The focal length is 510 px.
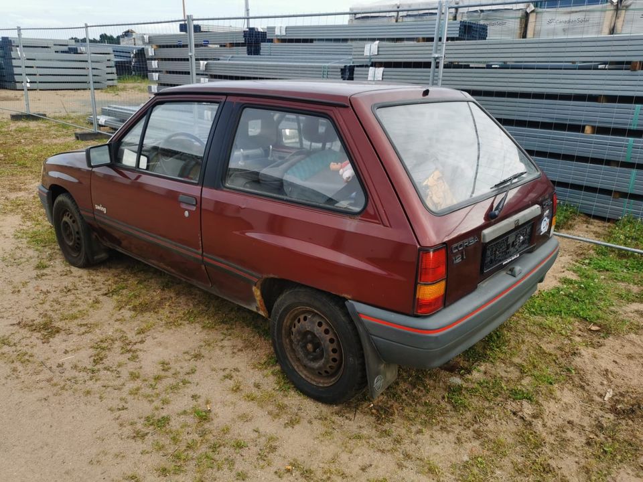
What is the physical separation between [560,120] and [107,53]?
18535 mm

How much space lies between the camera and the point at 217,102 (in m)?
3.22

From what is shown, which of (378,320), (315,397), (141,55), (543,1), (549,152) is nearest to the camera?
(378,320)

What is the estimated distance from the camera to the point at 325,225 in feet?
8.45

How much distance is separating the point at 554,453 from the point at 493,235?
44.8 inches

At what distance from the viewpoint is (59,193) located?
15.5ft

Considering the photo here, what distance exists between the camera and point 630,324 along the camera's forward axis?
3727mm

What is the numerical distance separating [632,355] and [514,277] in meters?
1.25

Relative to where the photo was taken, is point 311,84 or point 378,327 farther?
point 311,84

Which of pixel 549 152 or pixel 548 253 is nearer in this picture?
pixel 548 253

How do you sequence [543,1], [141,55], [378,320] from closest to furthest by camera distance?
[378,320]
[543,1]
[141,55]

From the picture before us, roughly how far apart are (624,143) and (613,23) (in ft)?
11.0

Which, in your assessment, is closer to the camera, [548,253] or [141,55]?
[548,253]

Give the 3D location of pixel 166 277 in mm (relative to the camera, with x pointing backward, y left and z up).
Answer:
(-4566, 1402, -330)

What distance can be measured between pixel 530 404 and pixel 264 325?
6.15ft

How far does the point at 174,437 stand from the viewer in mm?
2652

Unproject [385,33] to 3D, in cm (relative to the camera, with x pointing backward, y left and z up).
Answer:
(-853, -108, 350)

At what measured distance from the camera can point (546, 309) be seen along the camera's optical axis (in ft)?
12.9

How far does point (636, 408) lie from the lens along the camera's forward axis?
2.88m

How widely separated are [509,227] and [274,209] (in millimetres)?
1293

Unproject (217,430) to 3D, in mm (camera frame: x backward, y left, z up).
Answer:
(-2711, 559, -1015)

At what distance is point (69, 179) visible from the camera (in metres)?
4.39

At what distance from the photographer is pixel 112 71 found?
16.7 meters
